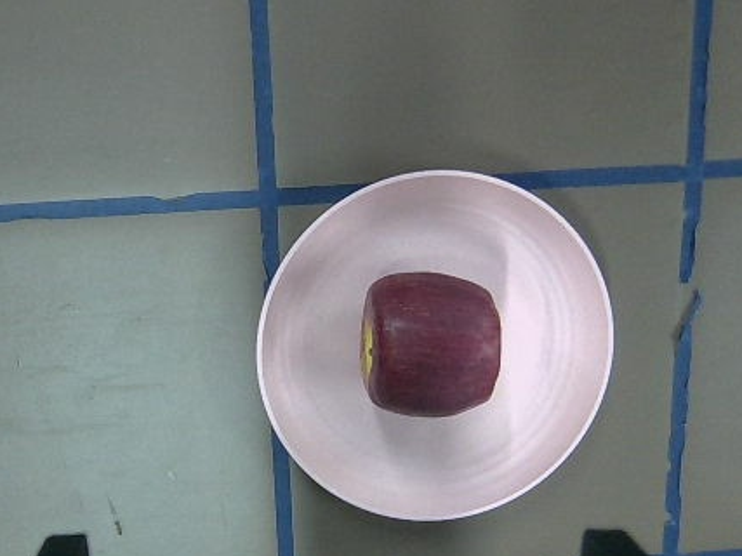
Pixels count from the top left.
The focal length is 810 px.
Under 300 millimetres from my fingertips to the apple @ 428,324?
Yes
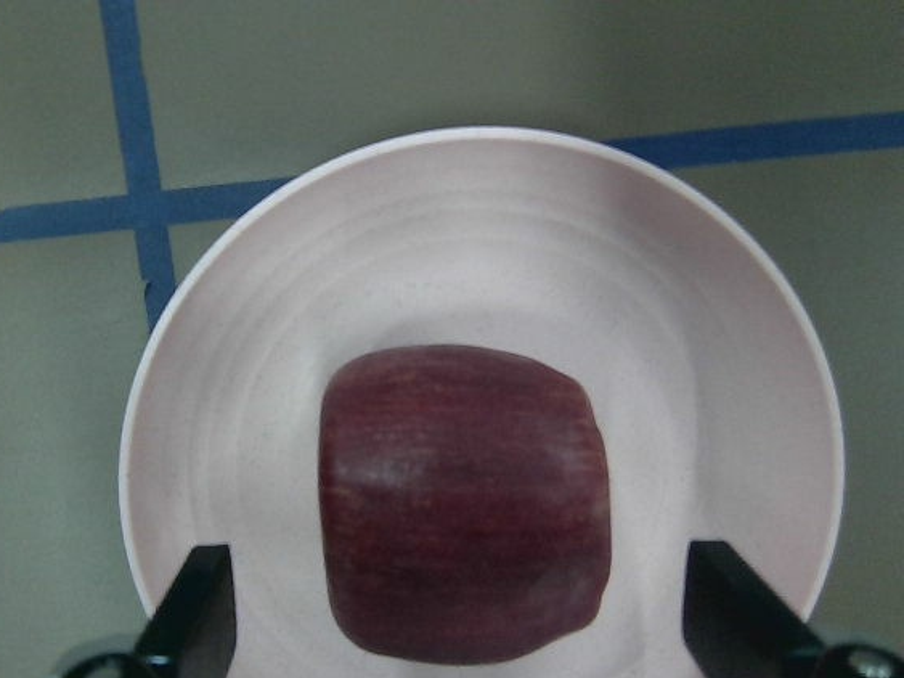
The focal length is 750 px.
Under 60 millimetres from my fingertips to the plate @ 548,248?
No
